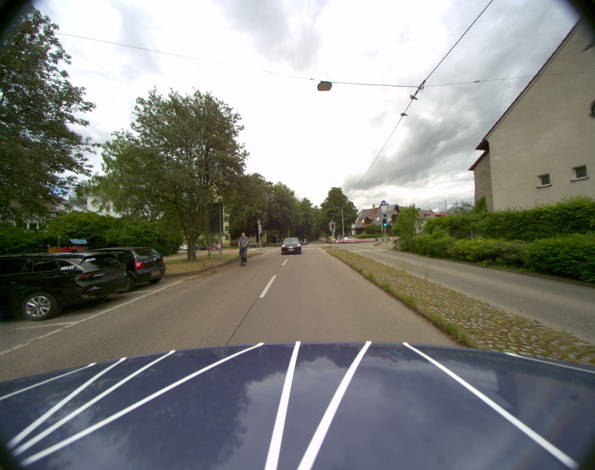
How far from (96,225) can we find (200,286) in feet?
87.1

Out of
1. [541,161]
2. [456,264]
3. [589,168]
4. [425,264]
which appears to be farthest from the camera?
[541,161]

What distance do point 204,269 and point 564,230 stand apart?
16371mm

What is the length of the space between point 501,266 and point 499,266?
0.23ft

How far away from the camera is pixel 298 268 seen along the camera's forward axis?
10.8m

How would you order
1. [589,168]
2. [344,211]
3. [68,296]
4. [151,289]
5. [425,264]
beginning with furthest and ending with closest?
[344,211] > [589,168] > [425,264] > [151,289] > [68,296]

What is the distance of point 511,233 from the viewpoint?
11.5 metres

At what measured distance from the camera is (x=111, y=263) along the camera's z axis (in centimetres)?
585

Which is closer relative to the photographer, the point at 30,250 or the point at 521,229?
the point at 521,229

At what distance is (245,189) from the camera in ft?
40.5

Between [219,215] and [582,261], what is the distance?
15240 mm

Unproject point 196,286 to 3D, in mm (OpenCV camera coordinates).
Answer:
(-3707, 1801, 7604)

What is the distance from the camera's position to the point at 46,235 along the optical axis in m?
22.4

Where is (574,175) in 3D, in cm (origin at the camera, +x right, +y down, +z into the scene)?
(1839, -409, 1395)

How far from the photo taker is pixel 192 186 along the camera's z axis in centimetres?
1024

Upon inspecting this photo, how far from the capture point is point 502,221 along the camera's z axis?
12.0 meters

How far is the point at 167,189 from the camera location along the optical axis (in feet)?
31.2

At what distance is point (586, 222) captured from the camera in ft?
27.2

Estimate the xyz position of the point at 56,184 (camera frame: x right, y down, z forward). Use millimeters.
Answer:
(-7509, -1630, 6484)

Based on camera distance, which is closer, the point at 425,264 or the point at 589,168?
the point at 425,264

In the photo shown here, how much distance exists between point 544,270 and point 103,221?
1432 inches

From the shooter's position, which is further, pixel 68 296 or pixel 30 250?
pixel 30 250

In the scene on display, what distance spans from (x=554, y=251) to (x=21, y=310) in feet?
44.6
